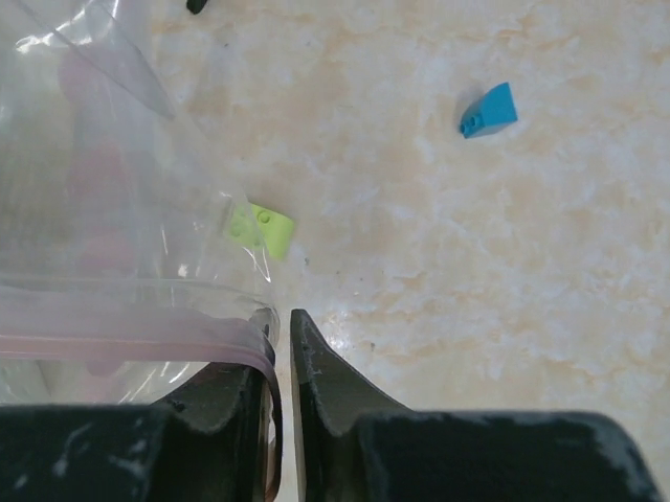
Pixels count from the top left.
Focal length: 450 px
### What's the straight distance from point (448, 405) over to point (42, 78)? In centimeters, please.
Somewhere around 40.1 centimeters.

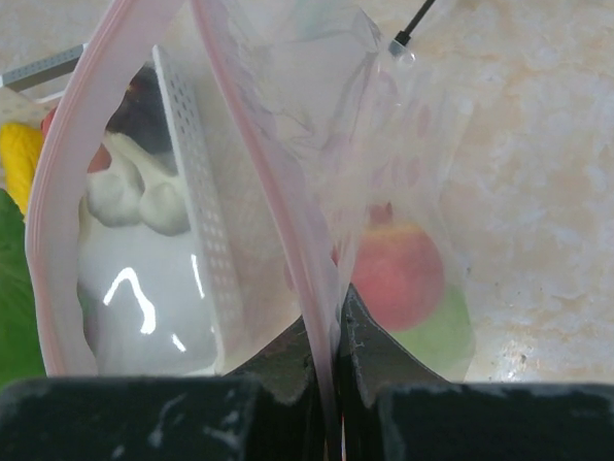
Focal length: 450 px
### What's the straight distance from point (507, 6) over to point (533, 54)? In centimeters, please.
Somewhere around 5.3 centimeters.

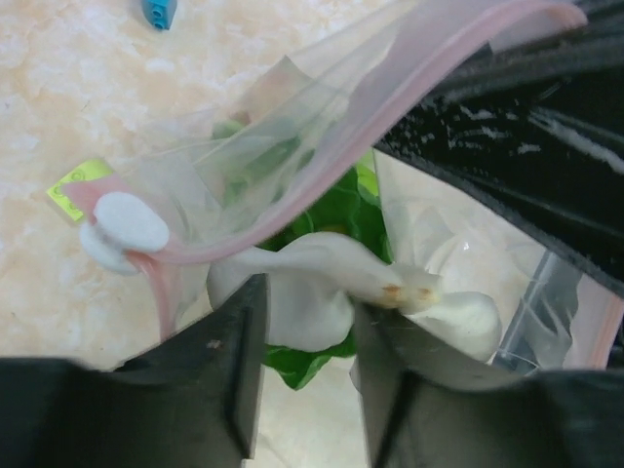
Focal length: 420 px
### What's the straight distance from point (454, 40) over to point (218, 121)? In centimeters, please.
Somewhere around 33.6 centimeters.

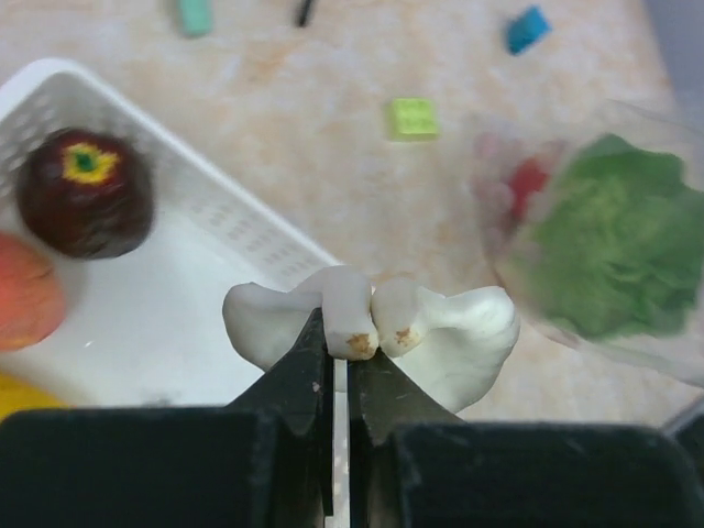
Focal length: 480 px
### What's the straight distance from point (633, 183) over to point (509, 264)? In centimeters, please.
Somewhere around 13.7 centimeters.

